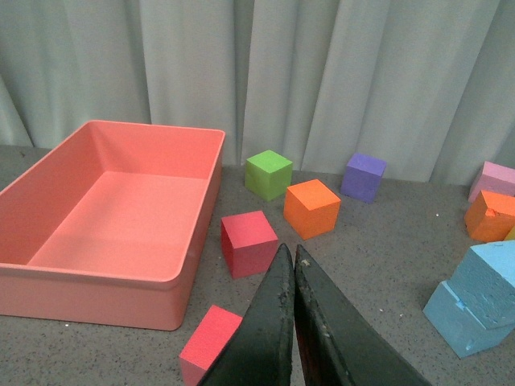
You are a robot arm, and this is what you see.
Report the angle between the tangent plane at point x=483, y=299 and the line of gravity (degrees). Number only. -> 1
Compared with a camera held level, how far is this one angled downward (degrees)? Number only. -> 35
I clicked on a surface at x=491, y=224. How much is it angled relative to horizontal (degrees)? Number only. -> 84
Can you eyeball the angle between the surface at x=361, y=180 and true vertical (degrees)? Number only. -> 3
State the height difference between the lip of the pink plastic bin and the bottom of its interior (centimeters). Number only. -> 10.0
